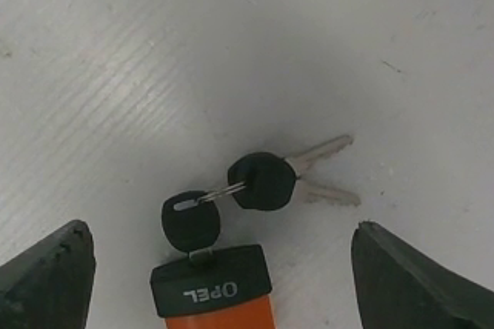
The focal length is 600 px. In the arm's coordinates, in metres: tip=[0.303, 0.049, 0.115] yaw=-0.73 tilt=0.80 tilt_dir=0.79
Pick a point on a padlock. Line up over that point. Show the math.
Padlock: at (213, 297)
Going straight down, the gripper lands at: (216, 193)
Gap right in the image ≈ -0.001 m
Gap up in the image ≈ -0.039 m
Image right, in the arm's axes = (cos(yaw), sin(yaw)) = (cos(-0.73), sin(-0.73)) = (0.745, -0.667)
Image up, in the arm's axes = (-sin(yaw), cos(yaw)) = (0.667, 0.745)
Move = gap right · image right + gap up · image up = -0.001 · (0.745, -0.667) + (-0.039) · (0.667, 0.745) = (-0.027, -0.028) m
Target = tip + move = (0.303, 0.049) + (-0.027, -0.028) = (0.276, 0.021) m
Length of the move = √((-0.027)² + (-0.028)²) = 0.039 m
Lined up already (within 0.02 m)? 0.039 ≥ 0.02, so no
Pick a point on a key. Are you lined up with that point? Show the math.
Key: at (191, 225)
Going straight down, the gripper lands at: (216, 193)
Gap right in the image ≈ -0.009 m
Gap up in the image ≈ -0.014 m
Image right, in the arm's axes = (cos(yaw), sin(yaw)) = (cos(-0.73), sin(-0.73)) = (0.745, -0.667)
Image up, in the arm's axes = (-sin(yaw), cos(yaw)) = (0.667, 0.745)
Move = gap right · image right + gap up · image up = -0.009 · (0.745, -0.667) + (-0.014) · (0.667, 0.745) = (-0.016, -0.004) m
Target = tip + move = (0.303, 0.049) + (-0.016, -0.004) = (0.287, 0.045) m
Length of the move = √((-0.016)² + (-0.004)²) = 0.016 m
Lined up (within 0.02 m)? 0.016 < 0.02, so yes
